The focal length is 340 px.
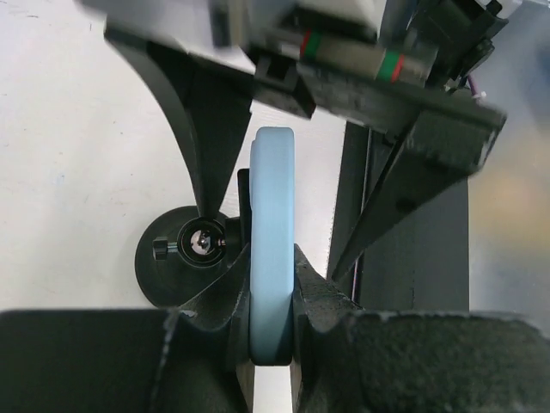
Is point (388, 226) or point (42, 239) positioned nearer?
point (388, 226)

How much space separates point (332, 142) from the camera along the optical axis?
0.426 metres

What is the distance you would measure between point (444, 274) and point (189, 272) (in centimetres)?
28.7

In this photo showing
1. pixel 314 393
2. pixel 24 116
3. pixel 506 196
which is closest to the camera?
pixel 314 393

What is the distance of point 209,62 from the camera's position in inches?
5.70

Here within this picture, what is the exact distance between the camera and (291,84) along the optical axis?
5.91 inches

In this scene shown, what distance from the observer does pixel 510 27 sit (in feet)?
1.810

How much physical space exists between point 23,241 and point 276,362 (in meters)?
0.343

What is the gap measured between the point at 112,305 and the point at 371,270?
0.273 m

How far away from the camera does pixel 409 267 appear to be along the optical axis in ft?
1.263

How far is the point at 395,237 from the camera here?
15.51 inches

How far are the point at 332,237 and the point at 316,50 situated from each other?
0.291m

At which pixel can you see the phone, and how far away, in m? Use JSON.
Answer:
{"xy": [271, 258], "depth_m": 0.101}

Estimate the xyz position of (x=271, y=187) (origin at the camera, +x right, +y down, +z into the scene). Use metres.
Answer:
(-0.002, -0.008, 0.109)

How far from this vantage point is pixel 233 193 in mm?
383

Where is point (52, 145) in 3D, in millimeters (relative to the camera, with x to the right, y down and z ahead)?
(-246, -72, 366)

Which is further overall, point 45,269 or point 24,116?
point 24,116

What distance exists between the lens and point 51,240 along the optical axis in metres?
0.335
